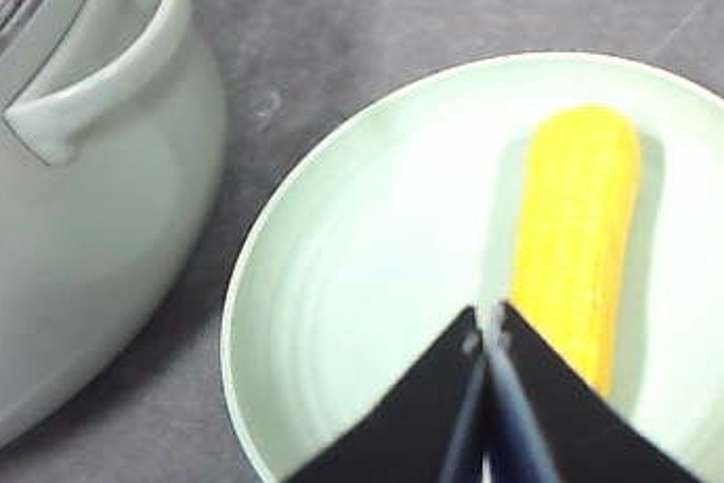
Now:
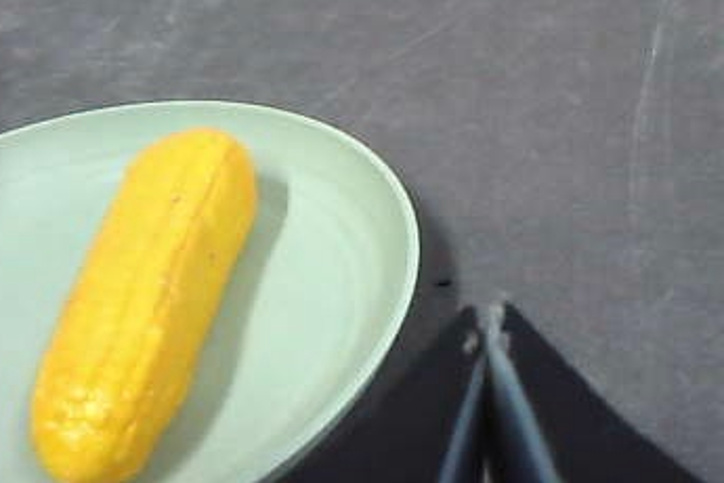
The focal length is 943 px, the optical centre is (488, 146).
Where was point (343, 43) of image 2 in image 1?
out of view
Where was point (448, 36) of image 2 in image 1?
out of view
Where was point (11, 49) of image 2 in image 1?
out of view
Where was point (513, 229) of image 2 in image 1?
out of view
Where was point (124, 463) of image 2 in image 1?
hidden
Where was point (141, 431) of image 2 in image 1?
hidden
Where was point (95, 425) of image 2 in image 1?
hidden
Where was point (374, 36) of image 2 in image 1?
out of view
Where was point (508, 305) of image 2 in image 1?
out of view
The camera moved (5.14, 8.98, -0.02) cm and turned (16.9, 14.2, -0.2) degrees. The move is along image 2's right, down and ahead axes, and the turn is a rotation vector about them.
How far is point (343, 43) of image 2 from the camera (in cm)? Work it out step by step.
Match in image 1: out of view, so can't triangulate
Estimated depth ≈ 45.3 cm
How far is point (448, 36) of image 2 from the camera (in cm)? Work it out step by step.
Match in image 1: out of view, so can't triangulate
Estimated depth ≈ 45.2 cm
